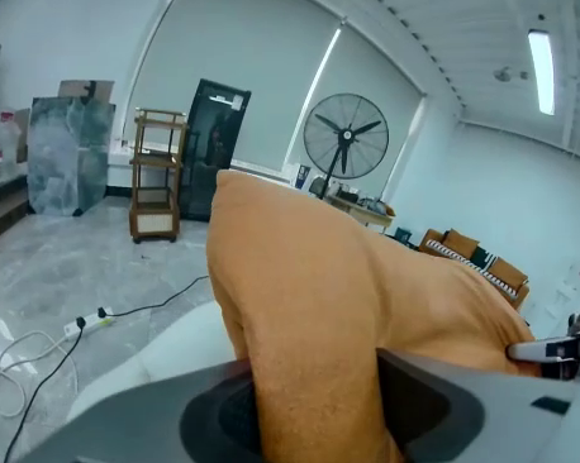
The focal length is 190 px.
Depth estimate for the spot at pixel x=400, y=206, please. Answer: 118.5 inches.
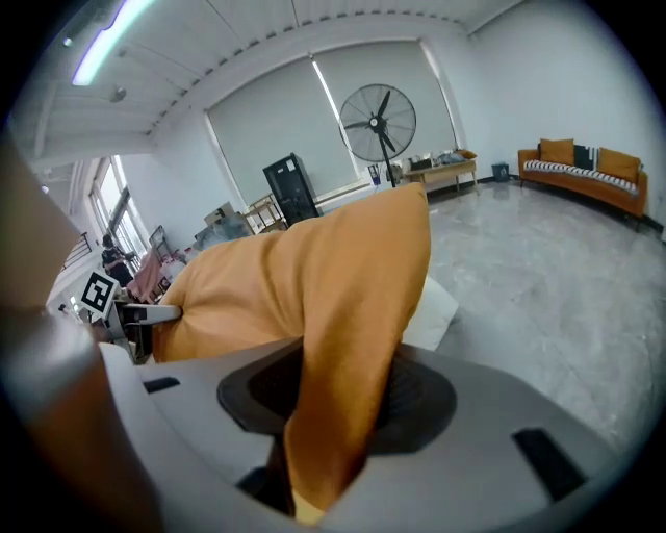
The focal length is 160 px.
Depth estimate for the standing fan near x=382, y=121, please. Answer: 46.5 inches.
